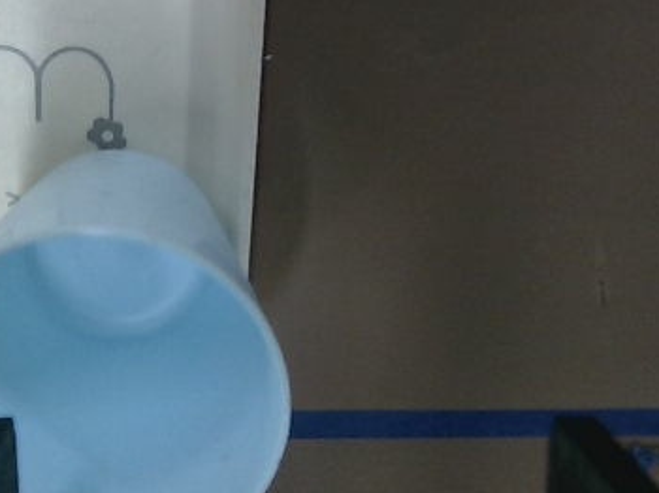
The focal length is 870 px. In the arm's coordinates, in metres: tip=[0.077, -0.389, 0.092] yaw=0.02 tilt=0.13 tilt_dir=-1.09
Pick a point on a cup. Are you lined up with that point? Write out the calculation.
Cup: at (98, 322)
Spot straight below the gripper: (283, 398)
Error right in the picture ≈ -0.044 m
Error up in the picture ≈ -0.020 m (as if seen from straight overhead; perspective puts the point's pixel above the landing spot)
Picture right, in the arm's axes = (cos(yaw), sin(yaw)) = (cos(0.02), sin(0.02)) = (1.000, 0.020)
Picture up, in the arm's axes = (-sin(yaw), cos(yaw)) = (-0.020, 1.000)
Move = error right × picture right + error up × picture up = -0.044 × (1.000, 0.020) + (-0.020) × (-0.020, 1.000) = (-0.044, -0.021) m
New position = tip + move = (0.077, -0.389) + (-0.044, -0.021) = (0.033, -0.410) m
Distance to move = √((-0.044)² + (-0.021)²) = 0.049 m
Lined up (within 0.02 m)? 0.049 ≥ 0.02, so no
